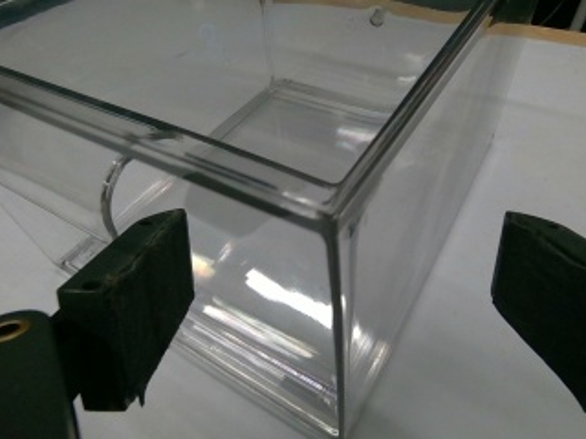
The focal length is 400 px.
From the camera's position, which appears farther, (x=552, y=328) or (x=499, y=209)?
(x=499, y=209)

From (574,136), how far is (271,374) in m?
0.217

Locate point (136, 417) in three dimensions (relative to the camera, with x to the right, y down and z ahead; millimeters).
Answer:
(-56, 71, 144)

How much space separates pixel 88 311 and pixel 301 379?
10.2 cm

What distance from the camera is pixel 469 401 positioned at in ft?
0.446

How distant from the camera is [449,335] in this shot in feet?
0.499

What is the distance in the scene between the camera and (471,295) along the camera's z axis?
0.534ft

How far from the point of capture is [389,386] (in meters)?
0.142

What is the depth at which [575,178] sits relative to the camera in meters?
0.202

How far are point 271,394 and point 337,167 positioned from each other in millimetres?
127

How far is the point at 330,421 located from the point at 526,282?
0.086m

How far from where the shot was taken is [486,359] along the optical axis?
0.475 ft

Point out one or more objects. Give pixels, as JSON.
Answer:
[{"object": "clear plastic open-topped box", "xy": [290, 300]}]

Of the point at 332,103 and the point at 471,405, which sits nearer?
the point at 471,405

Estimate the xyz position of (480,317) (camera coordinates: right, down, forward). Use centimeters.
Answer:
(7.6, 3.9, 15.6)

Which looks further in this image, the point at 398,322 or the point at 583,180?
the point at 583,180

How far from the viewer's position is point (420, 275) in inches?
5.92

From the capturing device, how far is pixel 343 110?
10.24 inches
